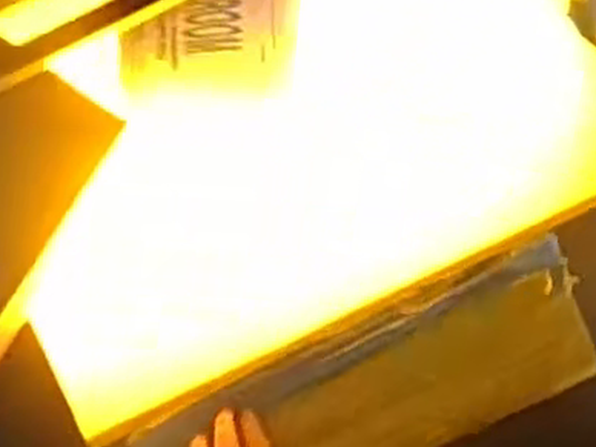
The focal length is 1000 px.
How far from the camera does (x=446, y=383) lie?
0.85m

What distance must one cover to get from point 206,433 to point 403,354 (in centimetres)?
18.3

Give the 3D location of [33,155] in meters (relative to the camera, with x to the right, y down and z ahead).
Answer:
(-0.214, -0.055, 0.847)

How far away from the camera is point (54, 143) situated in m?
0.85

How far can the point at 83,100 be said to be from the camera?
2.771ft

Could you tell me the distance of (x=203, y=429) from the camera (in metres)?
0.89

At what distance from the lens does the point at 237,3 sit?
2.808 feet

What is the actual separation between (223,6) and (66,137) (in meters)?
0.17

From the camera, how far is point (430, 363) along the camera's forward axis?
2.822 ft

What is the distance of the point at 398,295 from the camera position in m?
0.88

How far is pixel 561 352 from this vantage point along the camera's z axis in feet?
2.79

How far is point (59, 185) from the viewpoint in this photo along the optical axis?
2.817ft

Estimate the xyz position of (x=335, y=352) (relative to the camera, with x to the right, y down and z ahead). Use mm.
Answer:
(34, 114, 885)

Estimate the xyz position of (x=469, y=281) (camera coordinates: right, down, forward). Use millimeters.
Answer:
(151, 52, 870)
